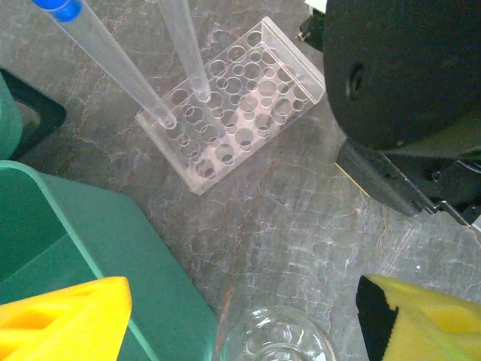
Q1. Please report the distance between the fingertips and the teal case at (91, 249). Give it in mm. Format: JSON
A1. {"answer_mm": 75}

